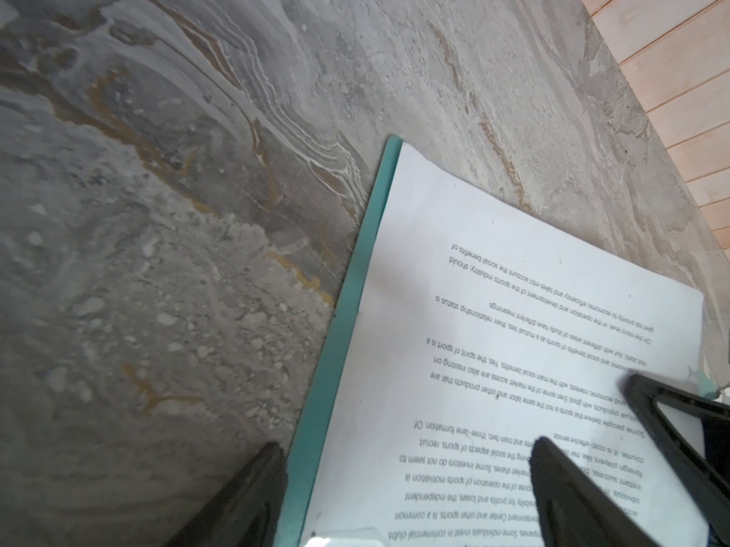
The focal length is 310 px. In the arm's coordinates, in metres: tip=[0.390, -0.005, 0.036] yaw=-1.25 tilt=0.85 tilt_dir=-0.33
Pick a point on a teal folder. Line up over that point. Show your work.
Teal folder: pixel (307, 445)
Where the gripper would land: (363, 438)
Error right in the image ≈ -0.021 m
Error up in the image ≈ 0.002 m
Image right, in the arm's axes = (cos(yaw), sin(yaw)) = (cos(-1.25), sin(-1.25)) = (0.315, -0.949)
Image up, in the arm's axes = (-sin(yaw), cos(yaw)) = (0.949, 0.315)
Move = error right × image right + error up × image up = -0.021 × (0.315, -0.949) + 0.002 × (0.949, 0.315) = (-0.005, 0.021) m
Goal = tip + move = (0.390, -0.005) + (-0.005, 0.021) = (0.385, 0.016) m
Length of the move = √((-0.005)² + 0.021²) = 0.022 m
Lined up before the move (within 0.02 m)? 0.022 ≥ 0.02, so no
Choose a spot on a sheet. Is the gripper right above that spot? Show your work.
Sheet: pixel (508, 322)
Where the gripper would land: (363, 438)
Error right in the image ≈ 0.085 m
Error up in the image ≈ 0.042 m
Image right, in the arm's axes = (cos(yaw), sin(yaw)) = (cos(-1.25), sin(-1.25)) = (0.315, -0.949)
Image up, in the arm's axes = (-sin(yaw), cos(yaw)) = (0.949, 0.315)
Move = error right × image right + error up × image up = 0.085 × (0.315, -0.949) + 0.042 × (0.949, 0.315) = (0.067, -0.067) m
Goal = tip + move = (0.390, -0.005) + (0.067, -0.067) = (0.457, -0.072) m
Length of the move = √(0.067² + (-0.067)²) = 0.095 m
Lined up (within 0.02 m)? 0.095 ≥ 0.02, so no
